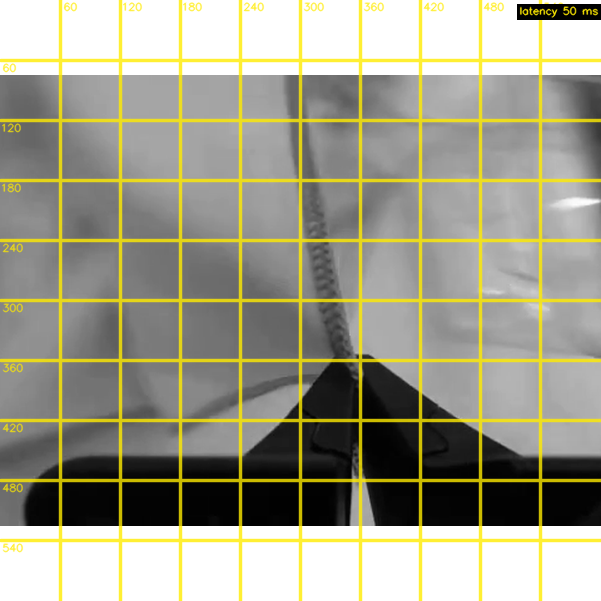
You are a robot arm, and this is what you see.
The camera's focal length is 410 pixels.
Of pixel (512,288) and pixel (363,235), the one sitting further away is pixel (512,288).
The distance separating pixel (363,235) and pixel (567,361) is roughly 24.1 centimetres.
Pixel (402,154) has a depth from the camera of 30.3 centimetres.
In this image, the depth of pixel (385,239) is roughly 28.9 centimetres.
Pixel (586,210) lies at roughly 39.2 centimetres from the camera.
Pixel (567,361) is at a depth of 36.4 centimetres.
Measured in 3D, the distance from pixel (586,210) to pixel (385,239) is 25.1 centimetres.
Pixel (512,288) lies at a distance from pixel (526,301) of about 2.0 centimetres.
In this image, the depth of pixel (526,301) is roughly 34.7 centimetres.
